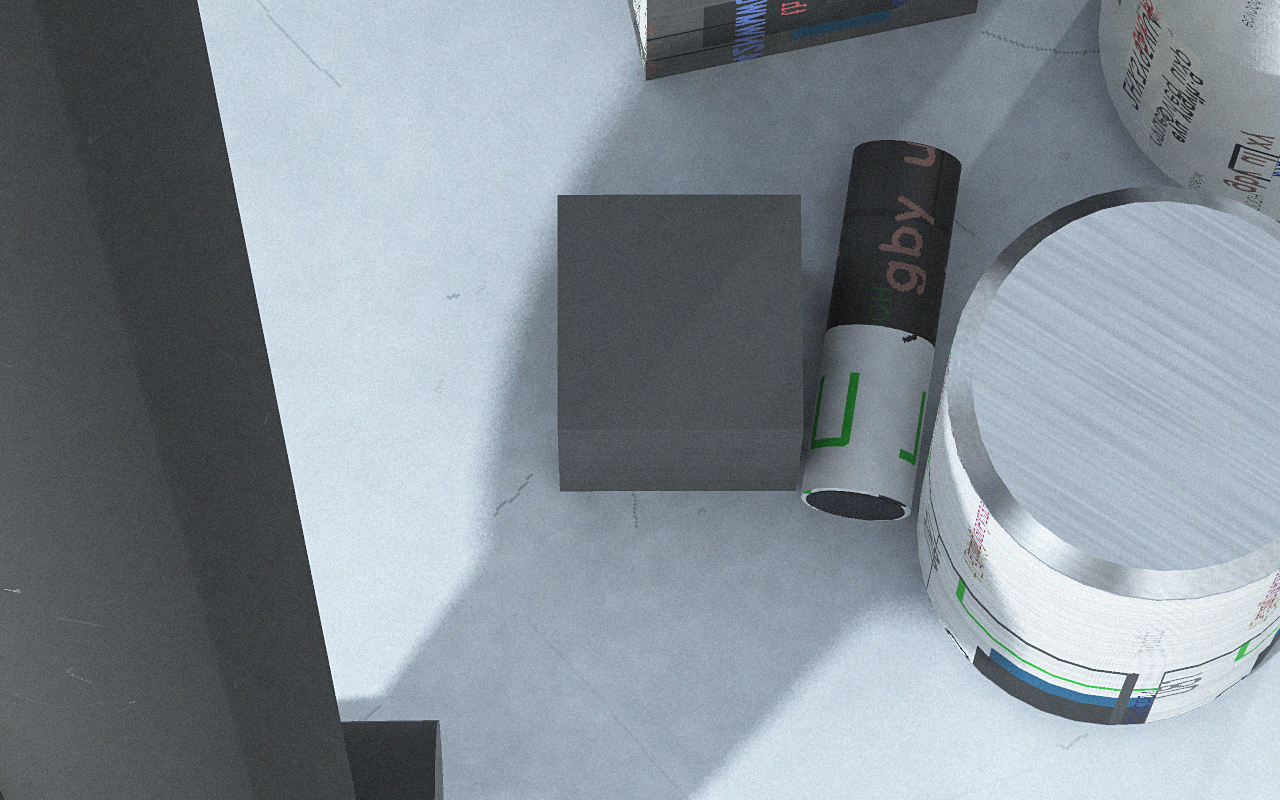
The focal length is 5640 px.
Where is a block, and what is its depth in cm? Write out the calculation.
Location: (679, 342)
Edges: (558, 342), (802, 342)
Span in pixels = 802 - 558 = 244 px
Actual span: about 4.5 cm
Distance = focal length * actual span / span in pixels = 5640 * 4.5 / 244 = 104.0 cm
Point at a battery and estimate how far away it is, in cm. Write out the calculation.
Location: (881, 331)
Edges: (853, 518), (909, 142)
Span in pixels = sqrt((909 - 853)^2 + (518 - 142)^2) = 380 px
Actual span: about 7.2 cm
Distance = focal length * actual span / span in pixels = 5640 * 7.2 / 380 = 106.9 cm
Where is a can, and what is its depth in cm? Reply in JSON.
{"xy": [1113, 459], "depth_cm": 96.5}
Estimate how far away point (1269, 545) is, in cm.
96.1
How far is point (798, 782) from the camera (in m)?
1.062
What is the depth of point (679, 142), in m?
1.095
